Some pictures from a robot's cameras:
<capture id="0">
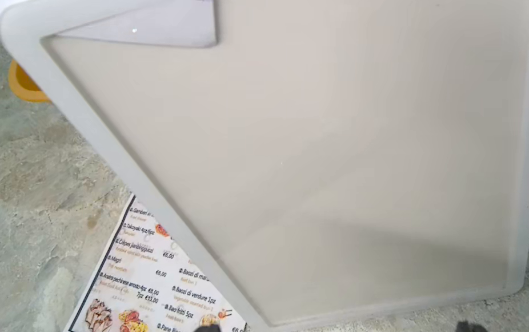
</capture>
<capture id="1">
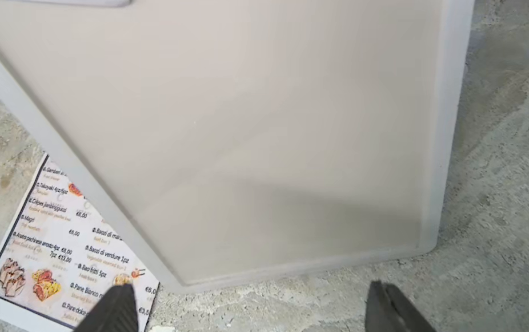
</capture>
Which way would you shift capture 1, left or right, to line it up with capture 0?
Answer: Right
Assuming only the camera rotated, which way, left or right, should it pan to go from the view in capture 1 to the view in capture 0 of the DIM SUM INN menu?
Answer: Left
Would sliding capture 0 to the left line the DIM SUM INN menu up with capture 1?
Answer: Yes
